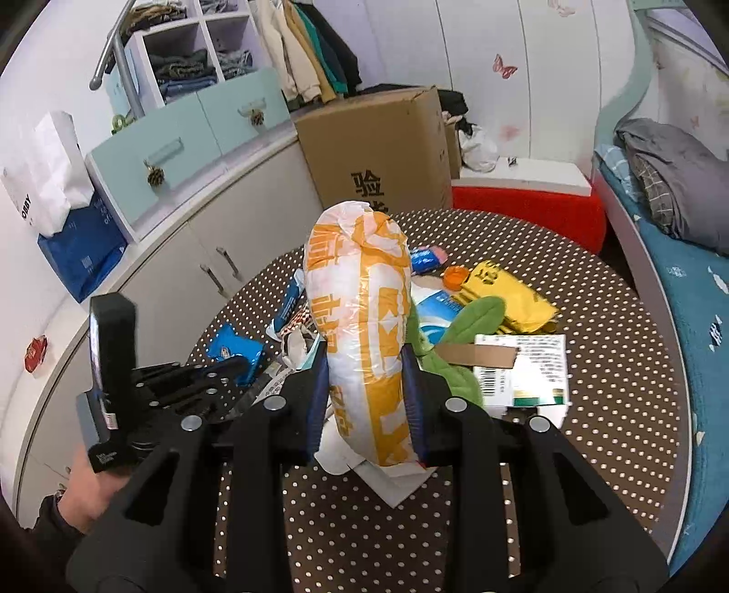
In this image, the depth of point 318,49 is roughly 83cm.
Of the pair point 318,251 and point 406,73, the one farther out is point 406,73.
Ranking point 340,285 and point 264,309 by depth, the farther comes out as point 264,309.
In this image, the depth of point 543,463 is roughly 5cm.
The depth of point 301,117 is 83cm.
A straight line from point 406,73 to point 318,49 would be 52cm long.
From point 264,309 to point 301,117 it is 78cm.
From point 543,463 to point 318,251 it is 10cm.
